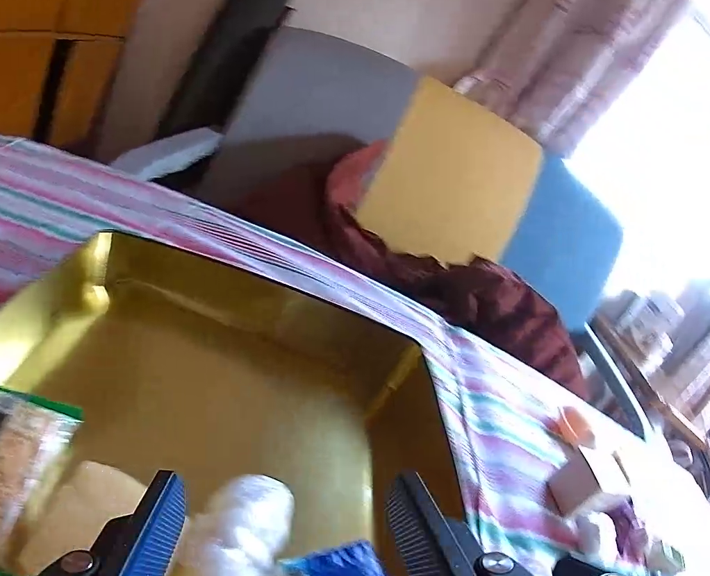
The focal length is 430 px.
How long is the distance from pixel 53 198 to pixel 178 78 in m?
0.978

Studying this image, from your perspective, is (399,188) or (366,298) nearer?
(366,298)

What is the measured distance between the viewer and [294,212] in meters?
0.810

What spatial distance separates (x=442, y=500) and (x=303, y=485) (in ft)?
0.280

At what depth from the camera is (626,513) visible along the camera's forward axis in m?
0.348

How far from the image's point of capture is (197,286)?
0.323m

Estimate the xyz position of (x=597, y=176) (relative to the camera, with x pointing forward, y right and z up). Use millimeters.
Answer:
(1310, 866, 425)

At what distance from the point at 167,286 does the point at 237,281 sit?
5.9 centimetres

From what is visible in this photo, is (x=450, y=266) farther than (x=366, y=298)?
Yes

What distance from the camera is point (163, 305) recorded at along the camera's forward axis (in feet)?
1.040

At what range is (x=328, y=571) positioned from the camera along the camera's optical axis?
165 millimetres

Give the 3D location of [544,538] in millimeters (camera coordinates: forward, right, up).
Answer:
(294, 172, -201)

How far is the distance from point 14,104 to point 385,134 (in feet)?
2.959

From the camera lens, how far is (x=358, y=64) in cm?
97.8

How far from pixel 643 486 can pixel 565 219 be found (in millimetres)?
758

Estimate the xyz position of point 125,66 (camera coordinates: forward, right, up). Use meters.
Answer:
(1.124, -0.698, 0.769)

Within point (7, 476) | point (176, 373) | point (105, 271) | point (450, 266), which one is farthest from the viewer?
point (450, 266)

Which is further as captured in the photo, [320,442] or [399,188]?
[399,188]

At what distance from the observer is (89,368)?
230 mm

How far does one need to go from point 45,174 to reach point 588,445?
757mm

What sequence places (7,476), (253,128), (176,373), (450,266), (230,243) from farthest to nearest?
(253,128) → (450,266) → (230,243) → (176,373) → (7,476)

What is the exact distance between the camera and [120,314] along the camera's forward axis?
0.937 ft

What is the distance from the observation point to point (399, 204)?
3.414 feet
